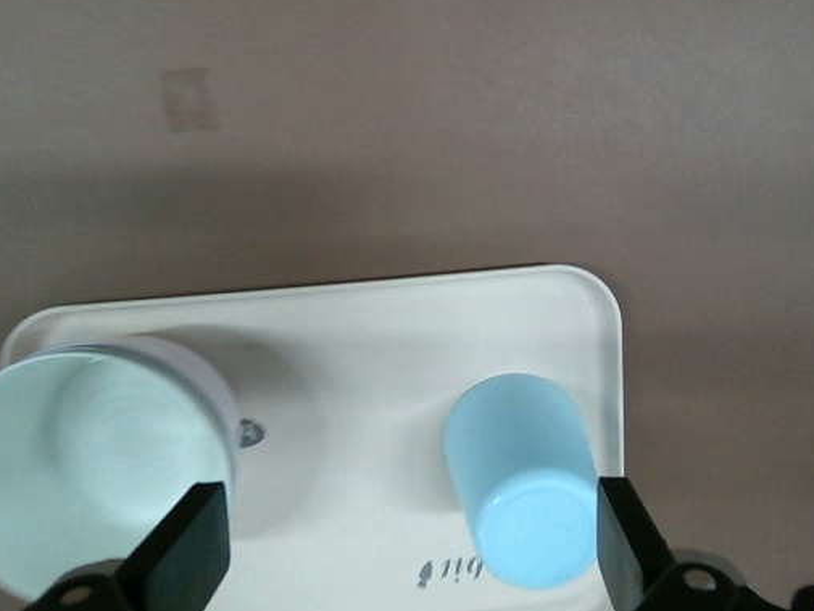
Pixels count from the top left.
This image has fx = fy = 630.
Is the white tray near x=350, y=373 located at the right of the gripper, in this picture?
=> Nope.
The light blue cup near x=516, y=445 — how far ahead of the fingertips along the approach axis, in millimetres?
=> About 105 mm.
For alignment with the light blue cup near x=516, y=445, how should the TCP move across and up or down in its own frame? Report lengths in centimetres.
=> 3.7 cm to the right, 3.0 cm down.
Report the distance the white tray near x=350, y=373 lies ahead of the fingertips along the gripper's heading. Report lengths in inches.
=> About 6.2 in.
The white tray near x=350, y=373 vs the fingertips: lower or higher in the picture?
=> Higher.
